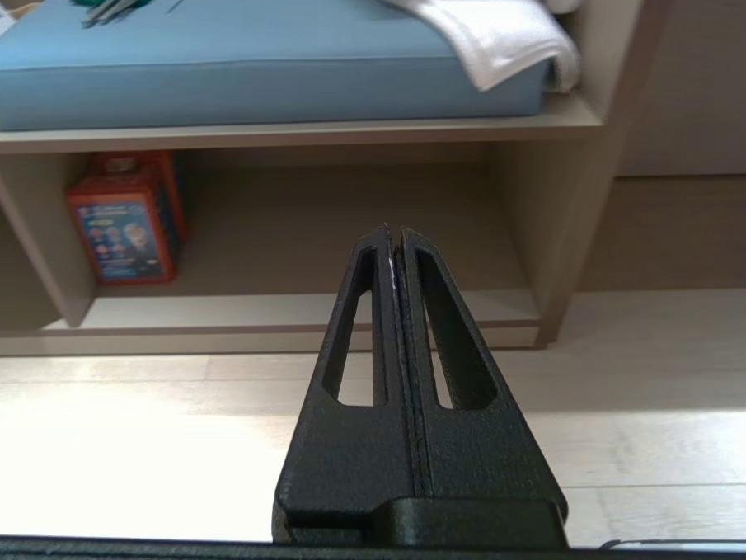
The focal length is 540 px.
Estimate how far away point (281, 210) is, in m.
1.126
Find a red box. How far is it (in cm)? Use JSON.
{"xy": [119, 202], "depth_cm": 86.5}
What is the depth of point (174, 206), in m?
0.995
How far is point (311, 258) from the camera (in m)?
1.016
